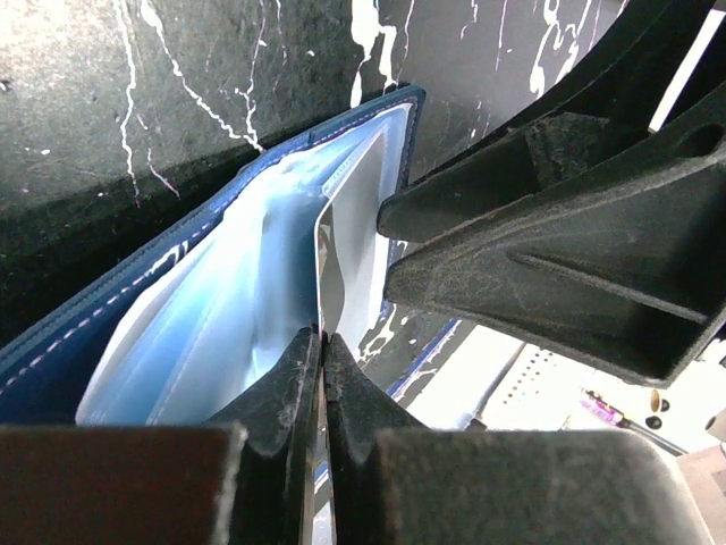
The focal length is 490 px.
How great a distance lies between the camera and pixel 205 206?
11.2 centimetres

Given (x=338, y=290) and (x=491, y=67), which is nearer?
(x=338, y=290)

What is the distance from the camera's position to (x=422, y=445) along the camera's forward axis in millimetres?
33

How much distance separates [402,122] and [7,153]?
11.9cm

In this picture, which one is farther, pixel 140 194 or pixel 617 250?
pixel 617 250

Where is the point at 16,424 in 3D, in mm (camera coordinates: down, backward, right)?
(29, -88, -67)

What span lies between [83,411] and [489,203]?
0.135 meters

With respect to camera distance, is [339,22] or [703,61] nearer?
[339,22]

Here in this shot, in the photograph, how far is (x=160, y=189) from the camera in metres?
0.102

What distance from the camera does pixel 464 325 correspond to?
0.398 m

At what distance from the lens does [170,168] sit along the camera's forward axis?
0.102 metres

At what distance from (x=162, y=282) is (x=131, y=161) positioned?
2.7cm

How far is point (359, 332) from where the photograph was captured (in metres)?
0.190

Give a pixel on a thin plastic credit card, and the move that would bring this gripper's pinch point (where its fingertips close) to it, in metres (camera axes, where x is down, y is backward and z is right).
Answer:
(322, 261), offset (-0.022, 0.012, 0.002)

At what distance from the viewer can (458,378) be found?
1.636ft

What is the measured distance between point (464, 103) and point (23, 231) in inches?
6.71

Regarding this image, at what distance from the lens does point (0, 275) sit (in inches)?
3.24

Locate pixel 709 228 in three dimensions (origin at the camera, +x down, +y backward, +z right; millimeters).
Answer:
(-11, -124, 84)
